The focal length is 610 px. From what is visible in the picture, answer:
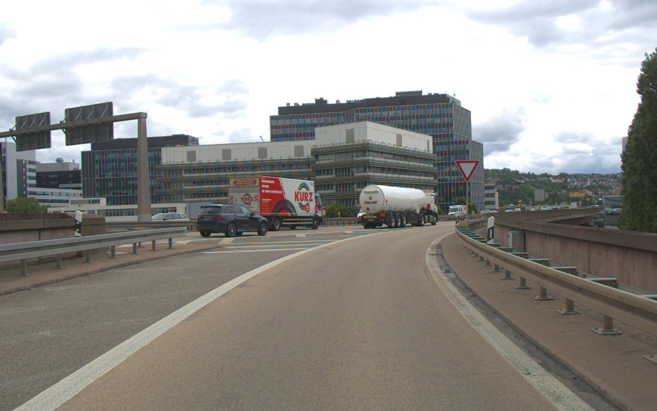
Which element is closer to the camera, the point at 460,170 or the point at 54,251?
the point at 54,251

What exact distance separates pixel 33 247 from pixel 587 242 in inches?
407

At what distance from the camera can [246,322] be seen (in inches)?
321

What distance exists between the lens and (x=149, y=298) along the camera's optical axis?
1016 cm

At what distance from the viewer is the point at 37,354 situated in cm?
630

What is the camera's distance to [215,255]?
19045mm

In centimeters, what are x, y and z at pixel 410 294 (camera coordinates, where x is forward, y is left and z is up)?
(1103, -148, -154)

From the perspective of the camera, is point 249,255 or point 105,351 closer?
point 105,351

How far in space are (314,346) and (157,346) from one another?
1.74 metres

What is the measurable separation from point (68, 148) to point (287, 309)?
121 ft

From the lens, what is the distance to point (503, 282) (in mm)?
11985

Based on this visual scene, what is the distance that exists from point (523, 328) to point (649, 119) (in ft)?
172

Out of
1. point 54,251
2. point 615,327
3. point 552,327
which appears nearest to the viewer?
point 615,327

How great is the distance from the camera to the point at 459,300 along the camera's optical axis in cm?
1044

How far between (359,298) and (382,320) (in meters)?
1.97

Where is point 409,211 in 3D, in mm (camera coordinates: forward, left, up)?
(54226, -7143, -555)

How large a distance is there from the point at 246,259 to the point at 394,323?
9.97m

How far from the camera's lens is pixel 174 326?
7.87 m

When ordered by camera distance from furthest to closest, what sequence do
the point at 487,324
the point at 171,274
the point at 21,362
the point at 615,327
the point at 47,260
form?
the point at 47,260 > the point at 171,274 > the point at 487,324 > the point at 615,327 > the point at 21,362

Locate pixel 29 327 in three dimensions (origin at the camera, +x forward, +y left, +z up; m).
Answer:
(7.69, 3.79, -1.47)

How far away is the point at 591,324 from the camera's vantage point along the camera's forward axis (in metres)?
7.72

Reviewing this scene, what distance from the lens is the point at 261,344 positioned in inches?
271

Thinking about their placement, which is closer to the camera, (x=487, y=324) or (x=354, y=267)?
(x=487, y=324)
